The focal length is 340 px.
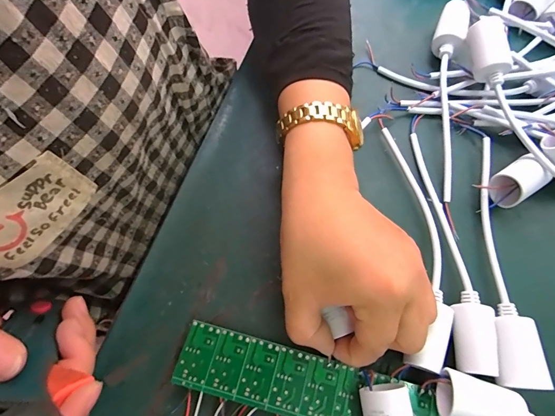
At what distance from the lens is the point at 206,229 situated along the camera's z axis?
257 mm

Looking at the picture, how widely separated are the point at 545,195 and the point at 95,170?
0.326 meters

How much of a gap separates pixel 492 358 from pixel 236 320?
0.536 ft

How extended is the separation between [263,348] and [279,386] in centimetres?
2.4

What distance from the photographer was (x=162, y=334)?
23.6 centimetres

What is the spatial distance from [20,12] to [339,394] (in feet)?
0.802

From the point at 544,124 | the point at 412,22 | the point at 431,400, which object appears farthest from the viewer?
the point at 412,22

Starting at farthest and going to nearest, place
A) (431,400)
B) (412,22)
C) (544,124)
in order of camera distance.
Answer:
1. (412,22)
2. (544,124)
3. (431,400)

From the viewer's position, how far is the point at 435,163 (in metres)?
0.275

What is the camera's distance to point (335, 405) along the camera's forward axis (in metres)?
0.209

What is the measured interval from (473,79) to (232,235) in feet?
0.790

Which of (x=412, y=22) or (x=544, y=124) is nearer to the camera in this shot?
(x=544, y=124)

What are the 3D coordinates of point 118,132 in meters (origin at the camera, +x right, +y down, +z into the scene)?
(-0.081, -0.038, 0.179)

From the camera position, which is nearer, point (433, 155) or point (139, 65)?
point (139, 65)

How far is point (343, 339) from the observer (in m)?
0.209

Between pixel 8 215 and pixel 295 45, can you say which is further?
pixel 295 45

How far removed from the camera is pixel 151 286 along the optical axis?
9.63 inches

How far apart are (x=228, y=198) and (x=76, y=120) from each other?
123mm

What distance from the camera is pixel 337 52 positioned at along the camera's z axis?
0.759ft

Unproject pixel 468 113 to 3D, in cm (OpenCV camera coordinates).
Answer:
(16.2, -8.0, 28.4)

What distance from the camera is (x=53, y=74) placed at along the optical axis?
14.6 centimetres

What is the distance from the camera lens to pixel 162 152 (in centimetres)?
25.6

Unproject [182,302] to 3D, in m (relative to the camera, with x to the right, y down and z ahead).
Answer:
(-0.066, 0.066, 0.242)
